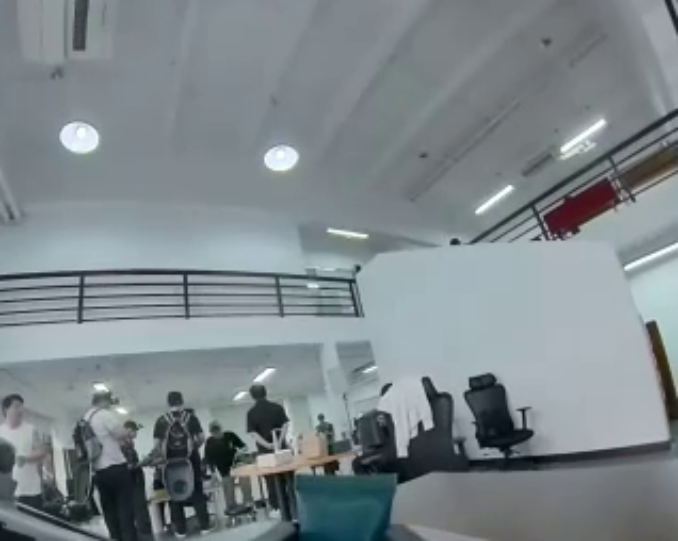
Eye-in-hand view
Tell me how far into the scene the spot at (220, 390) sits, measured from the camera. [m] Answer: 6.09
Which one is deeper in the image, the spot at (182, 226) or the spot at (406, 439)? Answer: spot at (182, 226)
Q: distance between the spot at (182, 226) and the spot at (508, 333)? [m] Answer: 5.11
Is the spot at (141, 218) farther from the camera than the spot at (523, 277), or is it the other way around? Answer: spot at (141, 218)
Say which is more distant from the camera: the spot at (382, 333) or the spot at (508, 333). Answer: spot at (382, 333)
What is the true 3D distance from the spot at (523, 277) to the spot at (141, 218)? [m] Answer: 5.57
